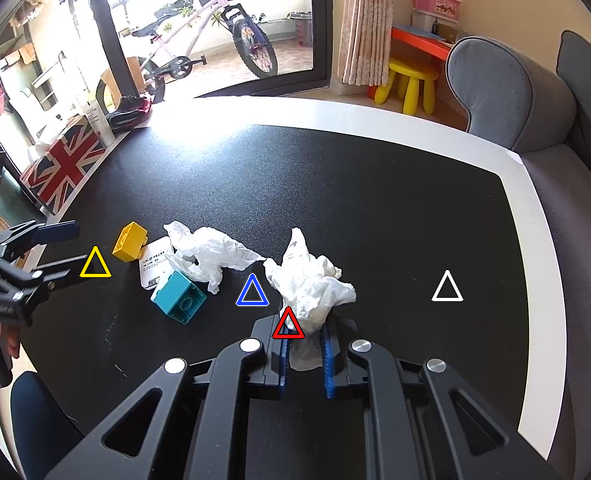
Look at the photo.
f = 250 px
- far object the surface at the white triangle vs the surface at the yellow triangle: the surface at the yellow triangle
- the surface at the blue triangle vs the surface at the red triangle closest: the surface at the red triangle
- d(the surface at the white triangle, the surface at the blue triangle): 16.7 centimetres
